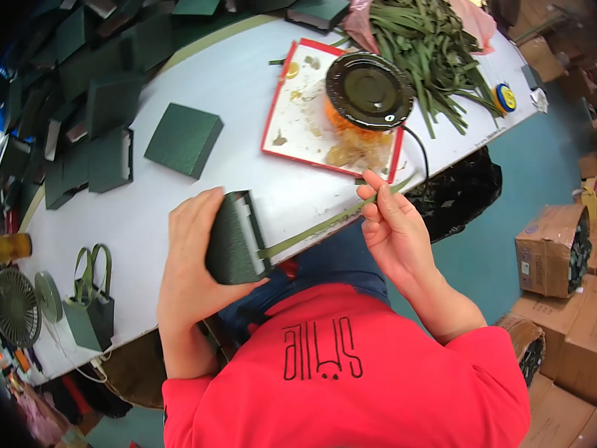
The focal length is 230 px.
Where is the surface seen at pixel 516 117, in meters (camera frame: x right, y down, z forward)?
(0.529, -0.271, 0.329)

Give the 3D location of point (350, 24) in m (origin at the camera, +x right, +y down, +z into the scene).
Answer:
(0.079, -0.344, 0.279)

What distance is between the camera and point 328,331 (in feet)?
0.814

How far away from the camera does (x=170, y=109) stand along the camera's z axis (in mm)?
269

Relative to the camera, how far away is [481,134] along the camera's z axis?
33.1 centimetres

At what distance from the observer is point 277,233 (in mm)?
323

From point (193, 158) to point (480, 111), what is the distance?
1.796 ft

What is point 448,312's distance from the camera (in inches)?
9.74

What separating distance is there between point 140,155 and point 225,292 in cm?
26.5

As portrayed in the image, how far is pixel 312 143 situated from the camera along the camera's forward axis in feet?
1.030

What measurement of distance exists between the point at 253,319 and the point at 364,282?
225 millimetres

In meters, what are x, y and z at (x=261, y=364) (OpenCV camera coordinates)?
(-0.043, 0.153, 0.218)

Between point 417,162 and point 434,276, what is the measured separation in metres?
0.185

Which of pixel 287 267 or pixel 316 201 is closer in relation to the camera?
pixel 316 201

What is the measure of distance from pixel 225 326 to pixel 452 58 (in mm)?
761

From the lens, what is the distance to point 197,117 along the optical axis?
0.890 ft

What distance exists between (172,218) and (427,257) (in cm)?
28.8

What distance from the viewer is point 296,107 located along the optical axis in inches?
12.08

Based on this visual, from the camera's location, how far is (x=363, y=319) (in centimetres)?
25.8
